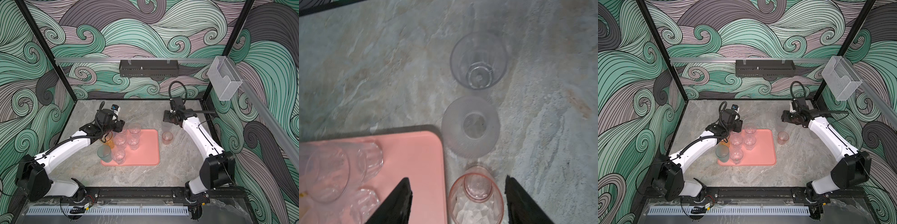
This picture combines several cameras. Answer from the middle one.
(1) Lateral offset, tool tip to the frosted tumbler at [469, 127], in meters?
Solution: Right 0.028 m
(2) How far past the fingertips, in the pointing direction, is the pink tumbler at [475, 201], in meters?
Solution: 0.070 m
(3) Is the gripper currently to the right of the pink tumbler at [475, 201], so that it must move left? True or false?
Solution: False
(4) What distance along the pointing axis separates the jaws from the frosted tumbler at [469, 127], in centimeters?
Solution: 18.5 cm
